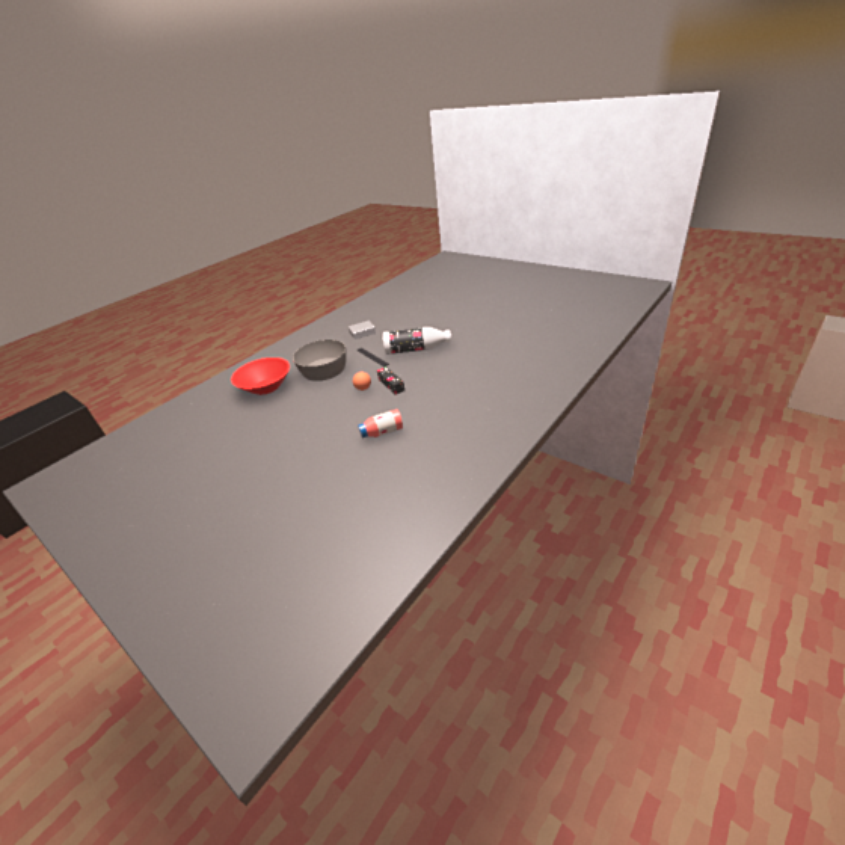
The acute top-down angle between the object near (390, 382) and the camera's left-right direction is 58°.
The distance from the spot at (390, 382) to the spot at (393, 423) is 16.8 cm.
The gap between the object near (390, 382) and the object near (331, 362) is 10.6 cm.
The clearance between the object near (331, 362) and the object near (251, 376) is 1.3 cm.
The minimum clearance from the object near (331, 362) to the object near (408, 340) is 10.2 cm.
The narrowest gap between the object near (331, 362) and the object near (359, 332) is 10.3 cm.
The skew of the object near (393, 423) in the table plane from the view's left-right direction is 21°.
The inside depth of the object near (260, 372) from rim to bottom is 4.3 cm.
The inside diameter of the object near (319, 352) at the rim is 13.9 cm.
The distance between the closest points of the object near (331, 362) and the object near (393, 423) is 25.6 cm.
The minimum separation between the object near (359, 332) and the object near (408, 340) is 10.6 cm.
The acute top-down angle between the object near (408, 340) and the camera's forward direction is 87°.
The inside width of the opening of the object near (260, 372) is 13.9 cm.
